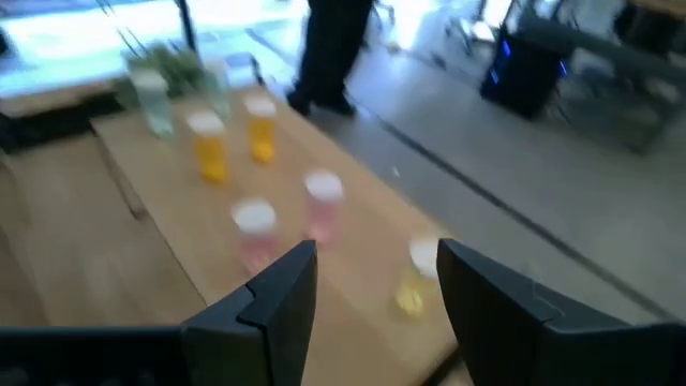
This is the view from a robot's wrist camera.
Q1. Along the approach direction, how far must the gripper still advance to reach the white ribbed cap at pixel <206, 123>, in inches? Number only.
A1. 7.6

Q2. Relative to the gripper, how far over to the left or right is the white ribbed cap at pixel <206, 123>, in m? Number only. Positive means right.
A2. -0.130

